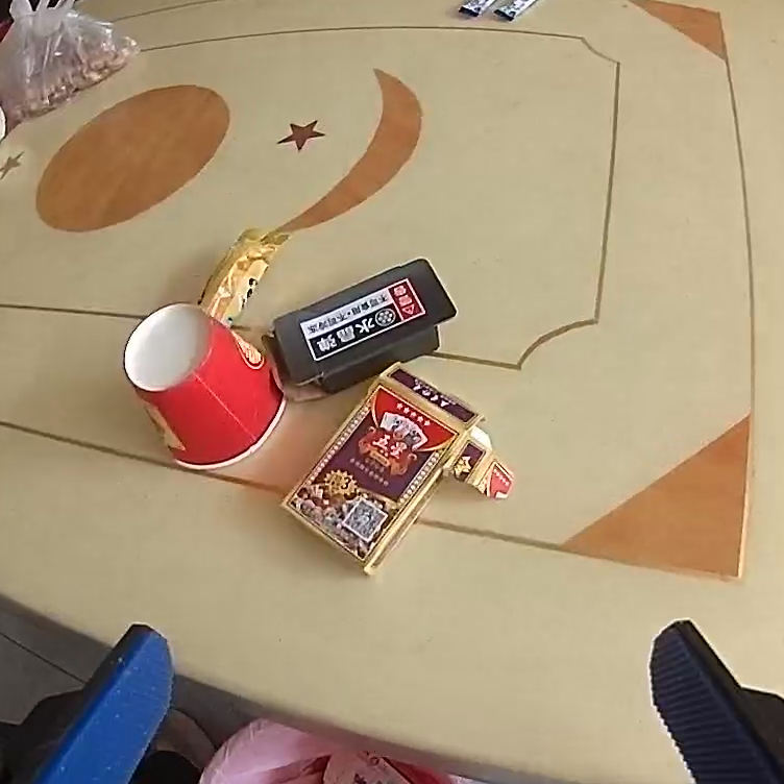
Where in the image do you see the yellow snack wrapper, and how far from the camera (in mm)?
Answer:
(241, 269), 383 millimetres
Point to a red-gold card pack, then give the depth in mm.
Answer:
(378, 475), 328 millimetres
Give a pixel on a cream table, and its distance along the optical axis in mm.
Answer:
(731, 220), 382 millimetres
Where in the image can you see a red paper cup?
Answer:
(206, 397)
